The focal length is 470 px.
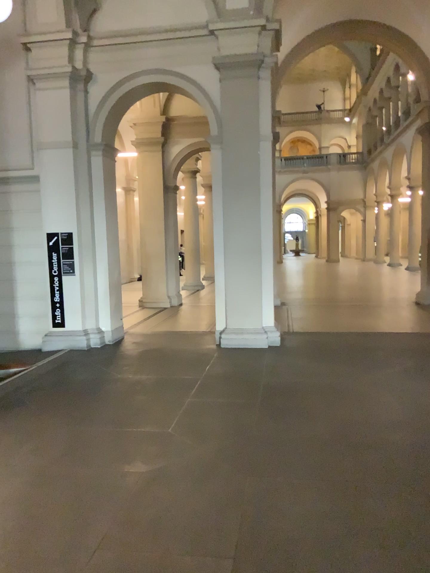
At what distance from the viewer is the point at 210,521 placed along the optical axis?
105 inches

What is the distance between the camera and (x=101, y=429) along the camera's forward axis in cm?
402

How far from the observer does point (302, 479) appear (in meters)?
3.10

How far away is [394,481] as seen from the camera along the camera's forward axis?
10.0 ft

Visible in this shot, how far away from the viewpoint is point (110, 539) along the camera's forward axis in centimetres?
253

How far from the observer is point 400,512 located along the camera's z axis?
2.71 metres

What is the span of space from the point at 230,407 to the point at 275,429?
659 mm

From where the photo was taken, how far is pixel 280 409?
14.4ft

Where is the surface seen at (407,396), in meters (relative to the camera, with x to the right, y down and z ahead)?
(1.88, 1.13, 4.61)

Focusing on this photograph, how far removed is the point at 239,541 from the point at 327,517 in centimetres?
54

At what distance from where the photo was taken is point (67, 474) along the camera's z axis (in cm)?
324

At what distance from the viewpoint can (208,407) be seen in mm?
4500

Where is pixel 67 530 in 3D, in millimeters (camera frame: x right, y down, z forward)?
(-809, 1379, 2609)

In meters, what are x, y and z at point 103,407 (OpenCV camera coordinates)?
(-1.07, 1.23, 4.57)
